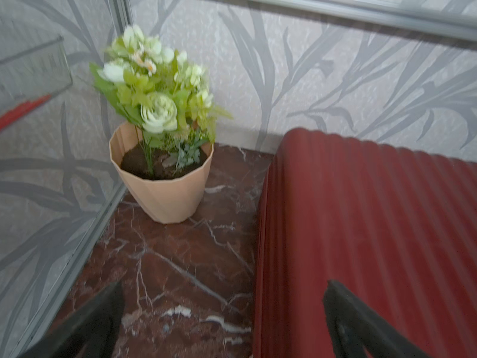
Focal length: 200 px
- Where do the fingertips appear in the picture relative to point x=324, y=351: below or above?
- The fingertips appear above point x=324, y=351 in the picture.
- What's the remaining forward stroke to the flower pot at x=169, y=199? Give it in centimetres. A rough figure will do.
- 26 cm forward.
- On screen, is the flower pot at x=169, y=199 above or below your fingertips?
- The flower pot at x=169, y=199 appears above the fingertips in the picture.
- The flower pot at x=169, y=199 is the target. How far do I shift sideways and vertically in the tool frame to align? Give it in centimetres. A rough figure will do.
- You'd move 10 cm to the left and 12 cm down.
